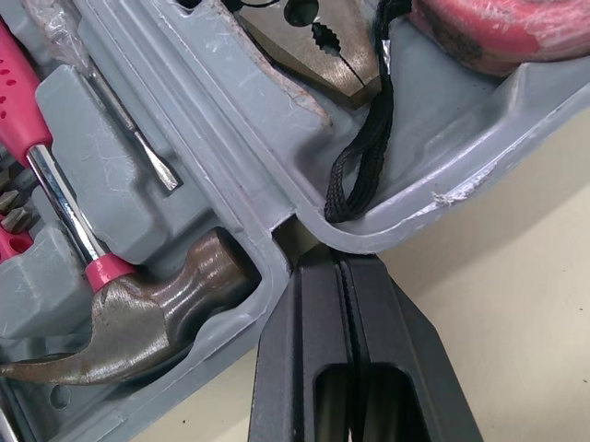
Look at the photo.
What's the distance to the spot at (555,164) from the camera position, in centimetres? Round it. around 9 cm
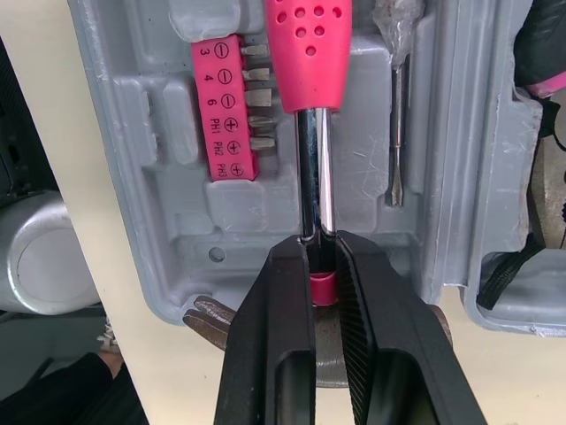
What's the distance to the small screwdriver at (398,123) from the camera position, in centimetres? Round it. around 11 cm
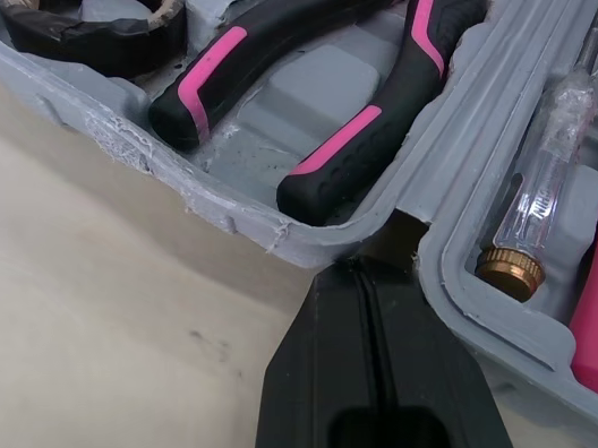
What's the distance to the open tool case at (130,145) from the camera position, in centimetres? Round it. around 9 cm
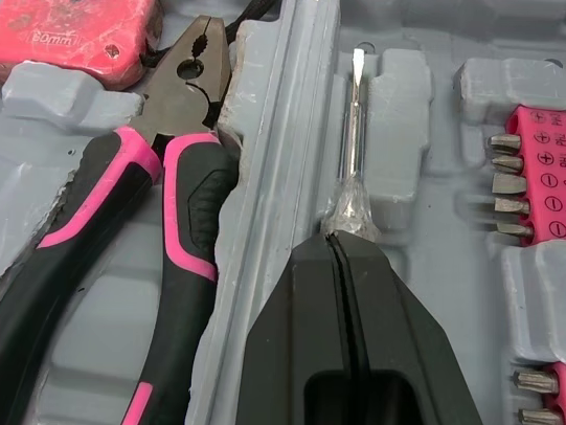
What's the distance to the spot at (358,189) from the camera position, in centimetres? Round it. around 11 cm
